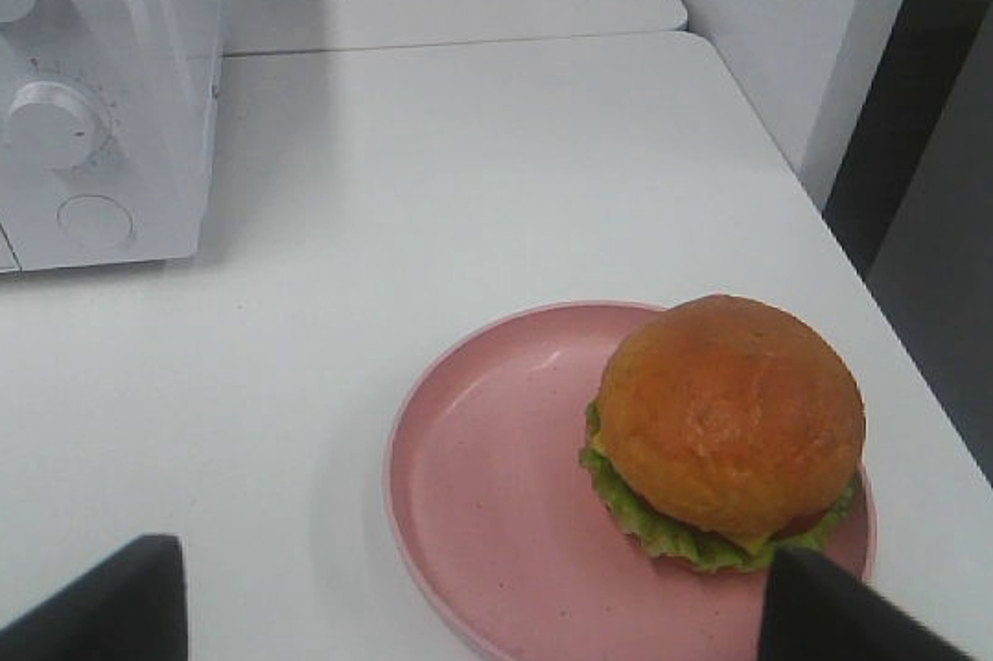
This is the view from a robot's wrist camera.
will need to grip the small round burger, how wide is it
Reply in plain English. I'd say 10.2 cm.
how far away is the small round burger from the camera in this shot
Reply in plain English. Estimated at 31.4 cm.
